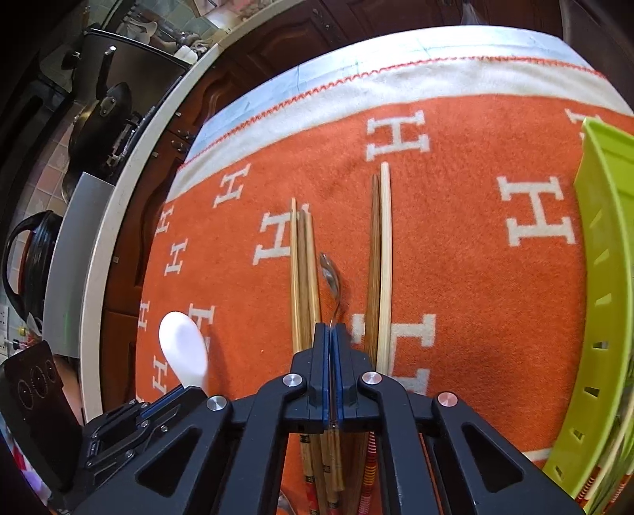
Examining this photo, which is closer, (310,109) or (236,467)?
(236,467)

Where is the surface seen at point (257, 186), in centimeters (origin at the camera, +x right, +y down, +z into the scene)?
(-6.4, -7.9, 21.0)

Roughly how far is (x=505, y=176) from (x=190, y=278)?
0.937 ft

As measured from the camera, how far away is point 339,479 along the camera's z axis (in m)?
0.103

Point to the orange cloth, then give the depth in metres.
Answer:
[455,237], 0.117 metres

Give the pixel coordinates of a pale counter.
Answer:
(113, 226)

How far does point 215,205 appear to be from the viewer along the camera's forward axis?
24.1cm

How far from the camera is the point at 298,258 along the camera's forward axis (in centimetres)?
16.1

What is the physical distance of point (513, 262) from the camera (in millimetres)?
98

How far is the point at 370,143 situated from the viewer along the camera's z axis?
160 mm

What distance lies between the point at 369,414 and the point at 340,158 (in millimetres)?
166

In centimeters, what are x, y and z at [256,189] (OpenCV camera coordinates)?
(-6.4, -7.5, 20.9)

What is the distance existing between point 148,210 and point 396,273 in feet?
1.626

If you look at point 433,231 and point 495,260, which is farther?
point 433,231

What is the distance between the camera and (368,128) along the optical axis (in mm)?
165

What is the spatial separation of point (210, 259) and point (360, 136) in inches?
6.89

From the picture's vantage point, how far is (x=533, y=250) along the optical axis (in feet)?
0.305

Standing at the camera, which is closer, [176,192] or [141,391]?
[141,391]

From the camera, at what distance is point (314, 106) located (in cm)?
20.9
